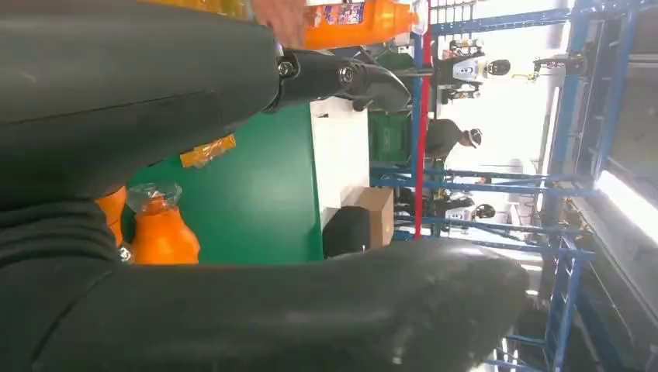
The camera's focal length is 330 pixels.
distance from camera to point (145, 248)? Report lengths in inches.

14.7 in

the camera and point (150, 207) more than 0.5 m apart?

No

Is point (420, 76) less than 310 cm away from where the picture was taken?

Yes

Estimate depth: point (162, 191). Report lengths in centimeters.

39.1 cm

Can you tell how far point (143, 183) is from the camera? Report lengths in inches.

15.5 in

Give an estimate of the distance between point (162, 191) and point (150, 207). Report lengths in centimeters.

2.4 cm

